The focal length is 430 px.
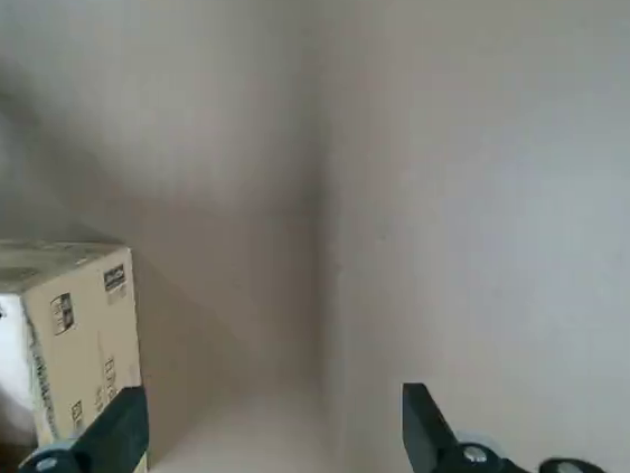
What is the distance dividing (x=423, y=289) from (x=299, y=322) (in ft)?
0.532

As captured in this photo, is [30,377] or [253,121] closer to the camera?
[30,377]

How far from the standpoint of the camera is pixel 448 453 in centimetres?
10.2

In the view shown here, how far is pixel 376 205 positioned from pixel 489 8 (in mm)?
247

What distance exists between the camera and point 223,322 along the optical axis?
567mm

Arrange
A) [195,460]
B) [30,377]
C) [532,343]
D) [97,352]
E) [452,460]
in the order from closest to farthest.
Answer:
[452,460] → [30,377] → [97,352] → [532,343] → [195,460]

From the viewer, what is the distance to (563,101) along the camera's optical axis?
0.487 metres

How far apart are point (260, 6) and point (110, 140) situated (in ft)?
0.802

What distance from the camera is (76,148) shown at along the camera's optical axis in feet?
1.763

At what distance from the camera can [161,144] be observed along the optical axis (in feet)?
1.736

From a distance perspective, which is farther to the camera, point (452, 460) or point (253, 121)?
point (253, 121)

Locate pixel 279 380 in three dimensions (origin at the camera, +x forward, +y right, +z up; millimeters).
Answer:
(576, -48, -192)

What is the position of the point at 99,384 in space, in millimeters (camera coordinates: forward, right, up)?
(485, -247, -169)

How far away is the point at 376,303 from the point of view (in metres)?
0.546

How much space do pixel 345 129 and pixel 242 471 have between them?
0.488 metres

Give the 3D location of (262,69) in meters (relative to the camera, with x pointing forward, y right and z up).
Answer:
(0.505, -0.062, 0.196)

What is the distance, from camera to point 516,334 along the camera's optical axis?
0.541 m

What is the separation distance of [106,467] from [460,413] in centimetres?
54.2

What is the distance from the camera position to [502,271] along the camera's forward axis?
527mm

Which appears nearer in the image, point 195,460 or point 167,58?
point 167,58

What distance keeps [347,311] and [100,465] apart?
0.455m

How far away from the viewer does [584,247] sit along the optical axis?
51.5 centimetres

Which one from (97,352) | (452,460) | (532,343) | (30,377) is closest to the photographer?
(452,460)
